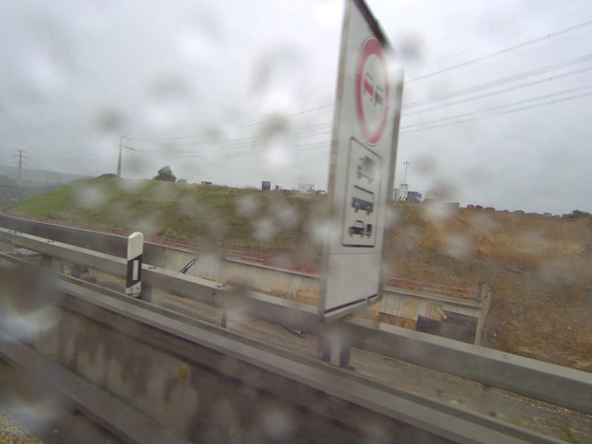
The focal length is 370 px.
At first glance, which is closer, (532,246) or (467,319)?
(467,319)

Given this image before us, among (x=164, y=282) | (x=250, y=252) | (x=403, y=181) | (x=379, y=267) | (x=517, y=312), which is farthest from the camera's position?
(x=164, y=282)

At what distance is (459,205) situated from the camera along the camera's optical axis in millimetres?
55313

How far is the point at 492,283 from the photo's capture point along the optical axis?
1646 inches

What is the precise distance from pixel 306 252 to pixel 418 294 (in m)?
16.7

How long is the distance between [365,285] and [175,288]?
48.9 metres

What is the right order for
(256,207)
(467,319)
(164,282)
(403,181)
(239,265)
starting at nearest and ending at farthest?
(403,181) < (467,319) < (239,265) < (164,282) < (256,207)

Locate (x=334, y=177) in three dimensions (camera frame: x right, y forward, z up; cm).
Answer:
(25, 236, 28)

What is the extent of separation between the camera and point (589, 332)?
122ft

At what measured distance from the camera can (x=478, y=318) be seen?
32.0 metres

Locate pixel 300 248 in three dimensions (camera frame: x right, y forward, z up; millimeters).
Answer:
(570, 48500, -3355)

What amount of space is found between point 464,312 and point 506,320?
10226 millimetres

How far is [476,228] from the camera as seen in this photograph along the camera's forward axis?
168 feet

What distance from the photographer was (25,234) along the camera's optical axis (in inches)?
196

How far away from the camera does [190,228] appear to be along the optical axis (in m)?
63.8

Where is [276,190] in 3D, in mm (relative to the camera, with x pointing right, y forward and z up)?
(-4006, 74221, 6165)

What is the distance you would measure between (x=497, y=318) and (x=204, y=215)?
48.7m

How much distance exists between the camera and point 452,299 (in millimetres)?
32969

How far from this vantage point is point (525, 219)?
5193 centimetres

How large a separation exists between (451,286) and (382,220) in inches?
1312

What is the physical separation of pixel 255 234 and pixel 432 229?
83.1 ft

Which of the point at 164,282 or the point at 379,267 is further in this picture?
the point at 164,282

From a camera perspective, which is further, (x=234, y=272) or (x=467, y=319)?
(x=234, y=272)
